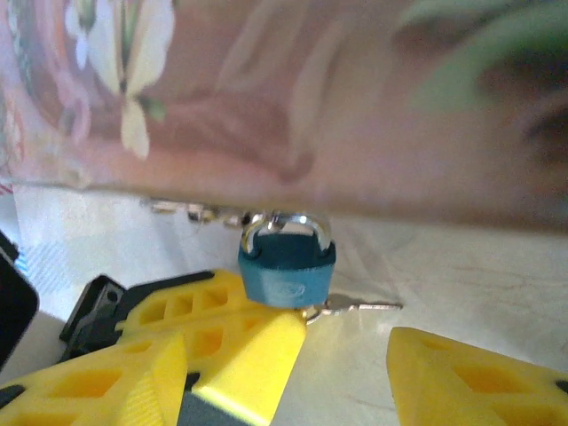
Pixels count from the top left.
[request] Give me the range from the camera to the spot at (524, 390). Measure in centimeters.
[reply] 6.1 cm
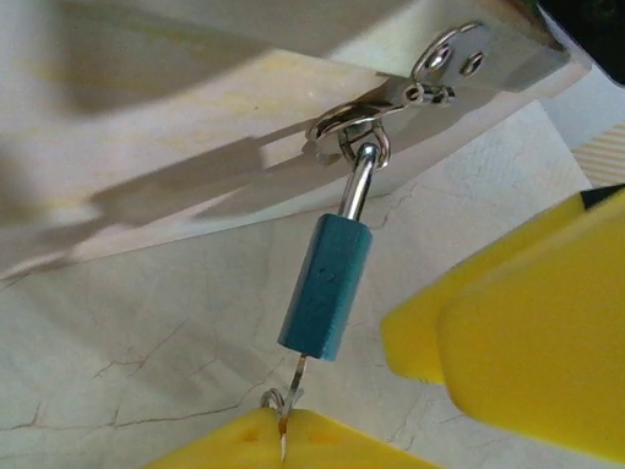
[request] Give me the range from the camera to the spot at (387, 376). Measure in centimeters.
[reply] 15.6 cm
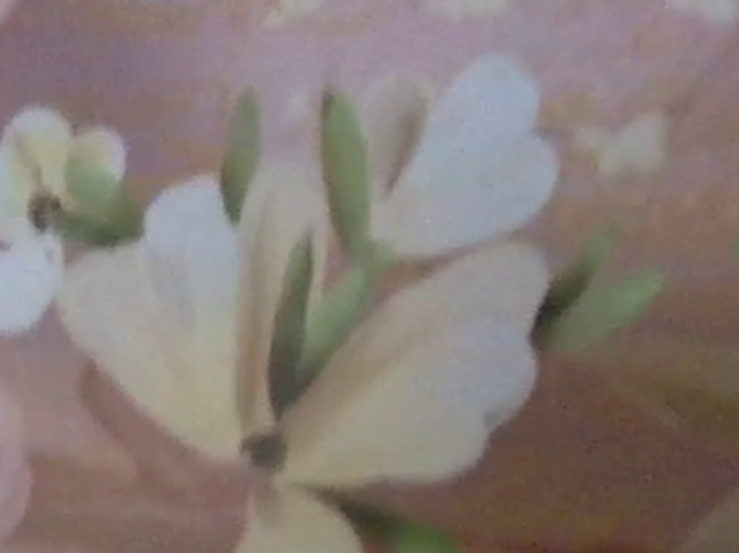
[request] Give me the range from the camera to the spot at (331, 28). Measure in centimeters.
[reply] 5.9 cm
